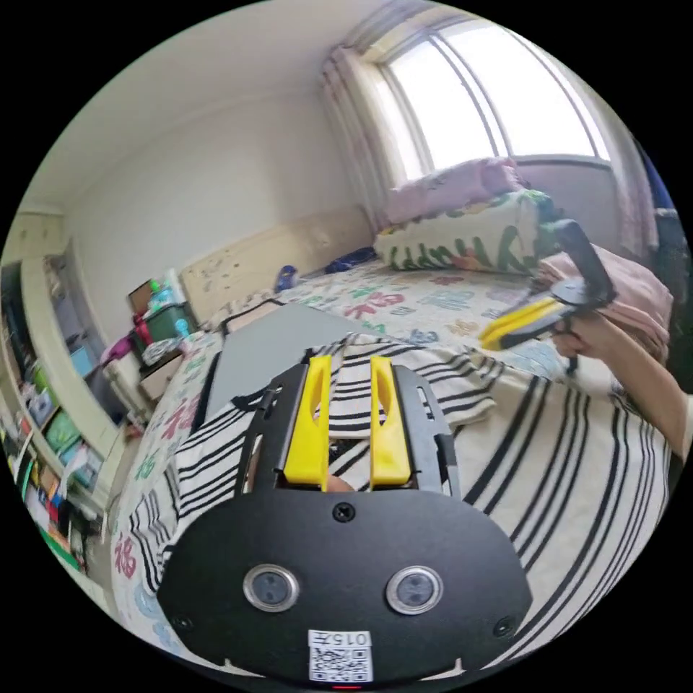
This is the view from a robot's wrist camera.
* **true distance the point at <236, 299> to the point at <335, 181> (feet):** 5.6
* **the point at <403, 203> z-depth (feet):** 3.4
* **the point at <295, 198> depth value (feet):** 5.7
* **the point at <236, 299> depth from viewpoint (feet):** 5.7
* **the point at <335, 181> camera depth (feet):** 6.0
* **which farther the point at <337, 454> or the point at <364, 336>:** point at <364, 336>
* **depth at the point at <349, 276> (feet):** 4.7
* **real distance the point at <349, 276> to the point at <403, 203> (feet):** 2.1
